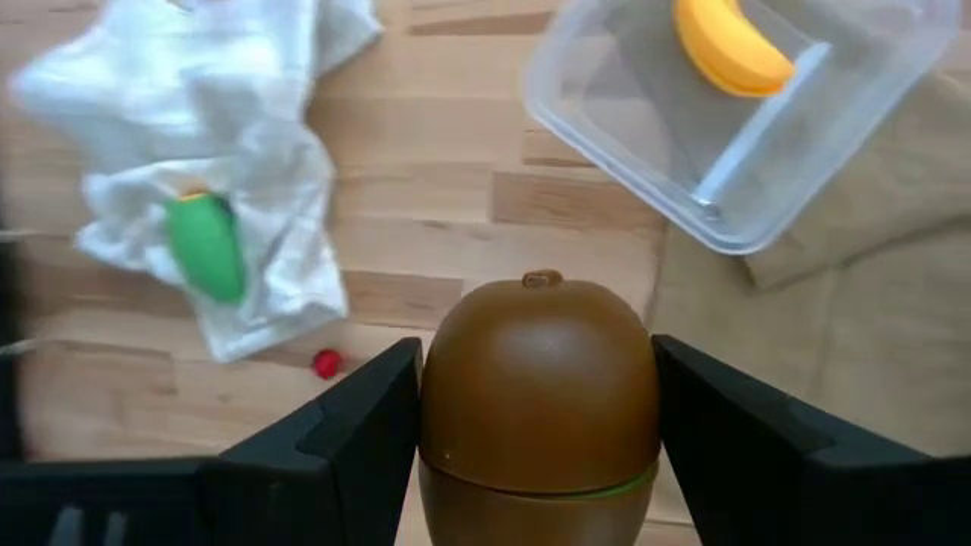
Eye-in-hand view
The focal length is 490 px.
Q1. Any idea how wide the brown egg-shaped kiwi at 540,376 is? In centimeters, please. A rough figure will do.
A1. The brown egg-shaped kiwi at 540,376 has a width of 4cm.

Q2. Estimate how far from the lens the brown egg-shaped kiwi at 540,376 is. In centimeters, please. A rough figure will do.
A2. The range from the camera to the brown egg-shaped kiwi at 540,376 is 8cm.

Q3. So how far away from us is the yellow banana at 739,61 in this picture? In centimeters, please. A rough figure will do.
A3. The camera sees the yellow banana at 739,61 at a depth of 29cm.

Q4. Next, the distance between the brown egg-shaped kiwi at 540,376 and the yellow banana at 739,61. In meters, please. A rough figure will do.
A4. The real-world distance between the brown egg-shaped kiwi at 540,376 and the yellow banana at 739,61 is approximately 0.29m.

